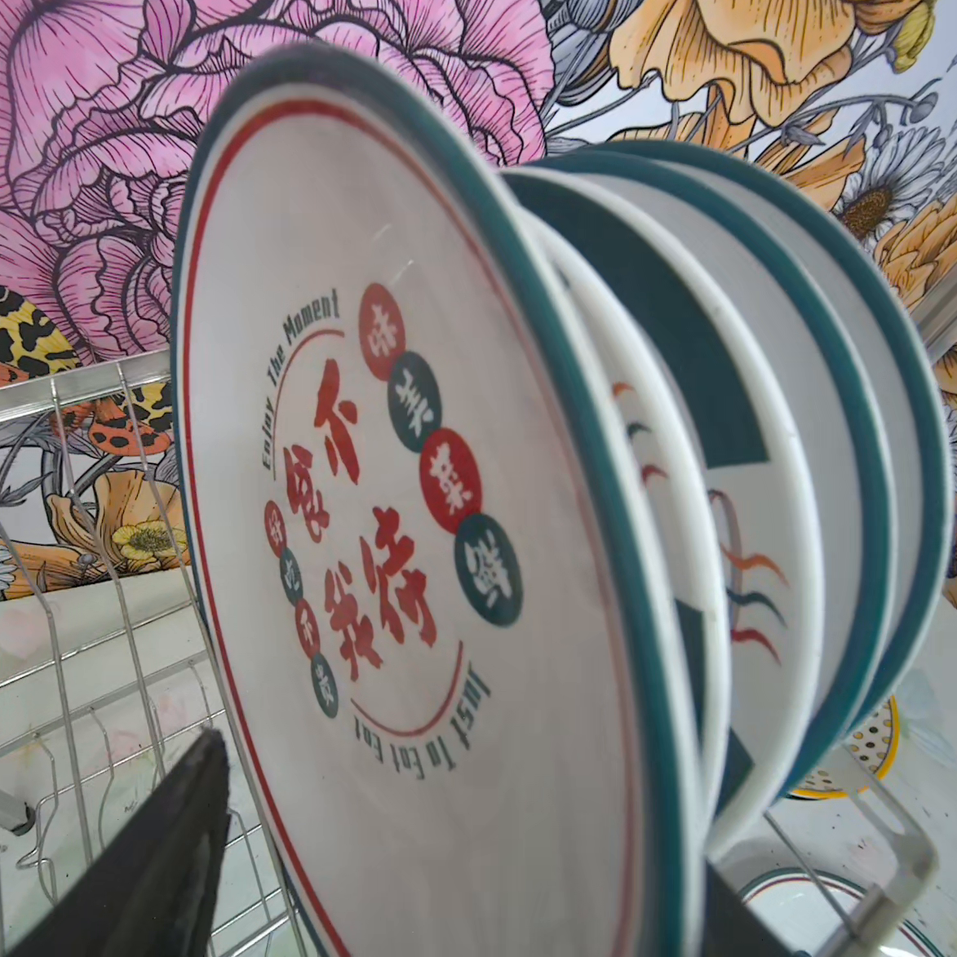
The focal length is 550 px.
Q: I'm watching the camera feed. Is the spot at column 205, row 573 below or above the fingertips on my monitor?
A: above
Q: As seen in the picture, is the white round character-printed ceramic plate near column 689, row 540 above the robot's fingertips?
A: yes
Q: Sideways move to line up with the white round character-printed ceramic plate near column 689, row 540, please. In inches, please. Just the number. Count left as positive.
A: -1.7
